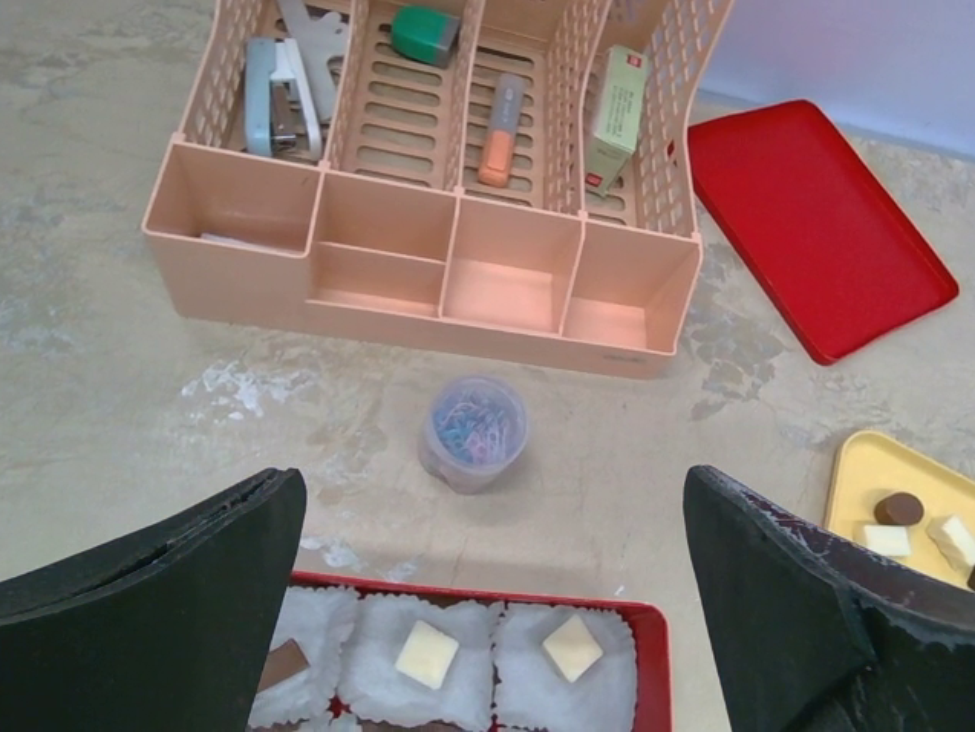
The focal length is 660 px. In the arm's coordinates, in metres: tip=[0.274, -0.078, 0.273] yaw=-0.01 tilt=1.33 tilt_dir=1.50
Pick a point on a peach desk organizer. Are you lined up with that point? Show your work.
Peach desk organizer: at (392, 253)
Where the gripper would land if lowered vertically: (395, 623)
Gap right in the image ~ -0.026 m
Gap up in the image ~ 0.205 m
Image right, in the arm's axes = (cos(yaw), sin(yaw)) = (cos(-0.01), sin(-0.01)) = (1.000, -0.010)
Image up, in the arm's axes = (-sin(yaw), cos(yaw)) = (0.010, 1.000)
Move = gap right * image right + gap up * image up = -0.026 * (1.000, -0.010) + 0.205 * (0.010, 1.000) = (-0.024, 0.205) m
Goal = tip + move = (0.274, -0.078) + (-0.024, 0.205) = (0.250, 0.127) m
Length of the move = sqrt((-0.024)**2 + 0.205**2) = 0.206 m
Lined up (within 0.02 m)? 0.206 >= 0.02, so no
